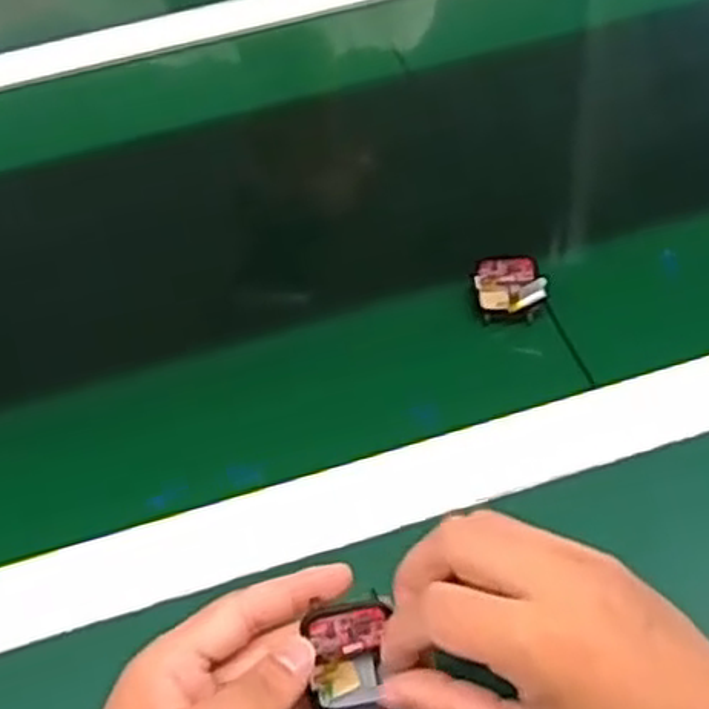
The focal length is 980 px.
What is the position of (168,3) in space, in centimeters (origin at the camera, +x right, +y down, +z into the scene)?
(-16.0, -30.1, 82.6)

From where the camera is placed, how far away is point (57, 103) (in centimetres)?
117.6

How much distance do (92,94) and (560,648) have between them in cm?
101.2

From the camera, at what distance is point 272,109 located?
48.34 inches

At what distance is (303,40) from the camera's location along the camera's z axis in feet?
3.774

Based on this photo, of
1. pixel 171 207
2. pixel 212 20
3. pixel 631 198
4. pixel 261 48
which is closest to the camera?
pixel 212 20

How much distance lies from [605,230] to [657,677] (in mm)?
702

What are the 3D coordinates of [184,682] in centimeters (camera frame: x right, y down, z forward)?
(-6.1, 11.8, 36.8)

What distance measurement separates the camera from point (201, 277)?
1.300 metres

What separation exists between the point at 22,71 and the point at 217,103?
0.409 metres

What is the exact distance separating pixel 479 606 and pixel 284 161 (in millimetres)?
993

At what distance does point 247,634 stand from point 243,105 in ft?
2.908

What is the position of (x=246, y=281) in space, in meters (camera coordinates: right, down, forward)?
(-0.144, -0.099, 1.314)

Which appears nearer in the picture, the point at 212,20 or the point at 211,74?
the point at 212,20

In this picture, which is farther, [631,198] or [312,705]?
[631,198]

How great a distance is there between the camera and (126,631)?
0.447m

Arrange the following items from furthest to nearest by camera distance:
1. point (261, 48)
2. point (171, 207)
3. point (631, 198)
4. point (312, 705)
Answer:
point (171, 207), point (261, 48), point (631, 198), point (312, 705)

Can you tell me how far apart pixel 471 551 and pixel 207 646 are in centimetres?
10.9

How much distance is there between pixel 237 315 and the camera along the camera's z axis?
132.9 cm

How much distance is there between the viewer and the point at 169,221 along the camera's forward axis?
4.159ft

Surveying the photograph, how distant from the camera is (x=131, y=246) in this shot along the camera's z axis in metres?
1.278

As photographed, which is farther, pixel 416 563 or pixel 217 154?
pixel 217 154

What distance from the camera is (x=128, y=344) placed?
1.343 meters
